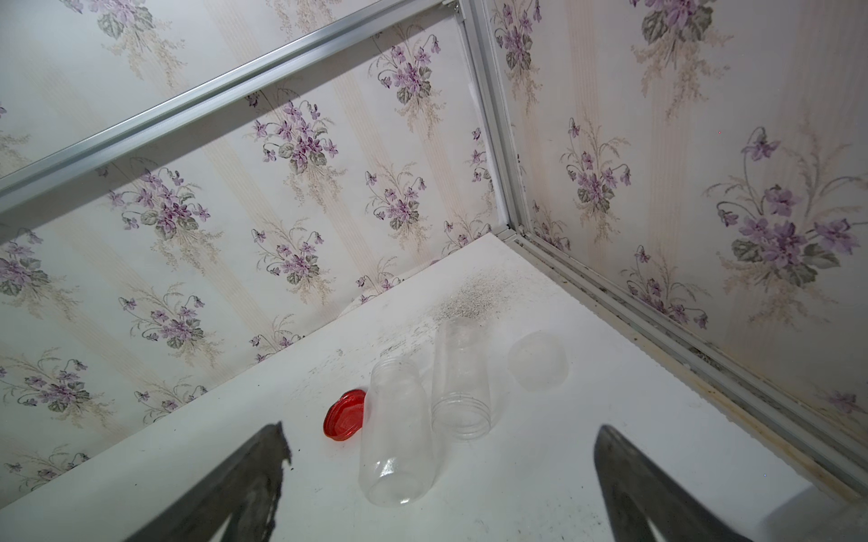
Please find the distance between the red lid and the gripper's fingertips.
[A] 720mm
[B] 361mm
=> B
